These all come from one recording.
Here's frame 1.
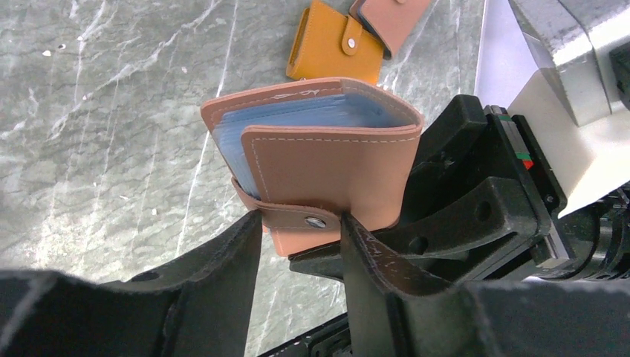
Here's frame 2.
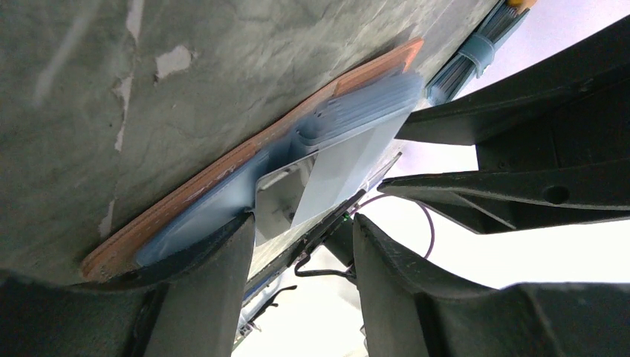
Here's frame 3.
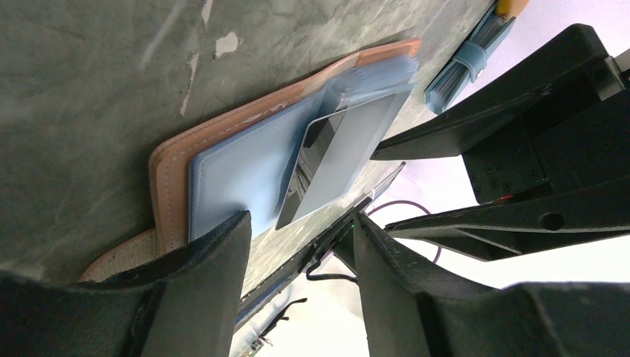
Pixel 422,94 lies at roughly 0.34 meters from the camera.
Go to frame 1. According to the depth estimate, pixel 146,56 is 0.26 meters from the camera.
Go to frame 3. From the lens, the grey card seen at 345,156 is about 0.18 meters away.
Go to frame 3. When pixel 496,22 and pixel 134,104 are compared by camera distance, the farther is pixel 496,22.
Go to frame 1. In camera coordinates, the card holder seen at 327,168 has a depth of 0.12 meters.
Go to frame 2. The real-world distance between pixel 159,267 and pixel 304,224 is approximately 0.27 meters.
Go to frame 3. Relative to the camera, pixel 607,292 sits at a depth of 0.03 meters.
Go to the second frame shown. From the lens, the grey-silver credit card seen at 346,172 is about 0.16 meters away.
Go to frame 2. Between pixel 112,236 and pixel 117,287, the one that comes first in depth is pixel 117,287.
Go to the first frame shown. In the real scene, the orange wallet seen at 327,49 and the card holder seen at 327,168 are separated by 0.25 meters, point to point.
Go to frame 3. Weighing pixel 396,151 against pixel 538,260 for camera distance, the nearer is pixel 396,151.
